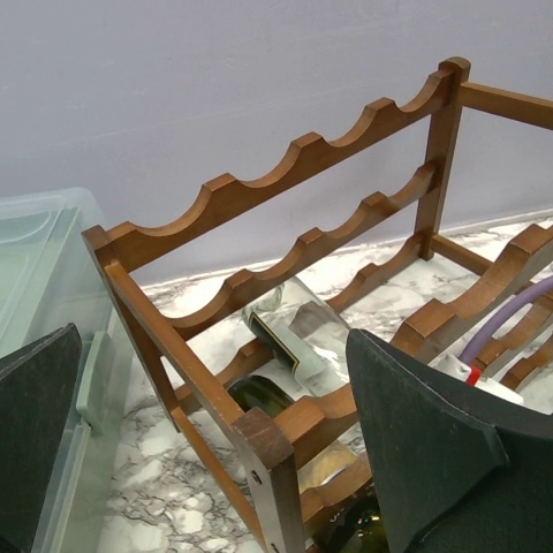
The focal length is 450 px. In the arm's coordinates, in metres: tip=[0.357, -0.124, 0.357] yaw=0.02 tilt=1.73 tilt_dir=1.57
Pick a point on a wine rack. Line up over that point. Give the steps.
Wine rack: pixel (273, 446)
Going straight down, the gripper lands at: (249, 493)
Error right in the image ≈ 0.016 m
Error up in the image ≈ 0.001 m
Image right, in the arm's axes = (cos(yaw), sin(yaw)) = (cos(0.02), sin(0.02)) = (1.000, 0.020)
Image up, in the arm's axes = (-sin(yaw), cos(yaw)) = (-0.020, 1.000)
Move = error right · image right + error up · image up = 0.016 · (1.000, 0.020) + 0.001 · (-0.020, 1.000) = (0.016, 0.001) m
New position = tip + move = (0.357, -0.124) + (0.016, 0.001) = (0.373, -0.123) m
Distance to move = √(0.016² + 0.001²) = 0.016 m
Lined up before the move (within 0.02 m)? 0.016 < 0.02, so yes
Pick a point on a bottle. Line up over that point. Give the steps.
Bottle: pixel (302, 328)
Going straight down, the gripper lands at: (249, 493)
Error right in the image ≈ 0.051 m
Error up in the image ≈ 0.237 m
Image right, in the arm's axes = (cos(yaw), sin(yaw)) = (cos(0.02), sin(0.02)) = (1.000, 0.020)
Image up, in the arm's axes = (-sin(yaw), cos(yaw)) = (-0.020, 1.000)
Move = error right · image right + error up · image up = 0.051 · (1.000, 0.020) + 0.237 · (-0.020, 1.000) = (0.046, 0.238) m
New position = tip + move = (0.357, -0.124) + (0.046, 0.238) = (0.403, 0.114) m
Distance to move = √(0.046² + 0.238²) = 0.242 m
Lined up before the move (within 0.02 m)? 0.242 ≥ 0.02, so no
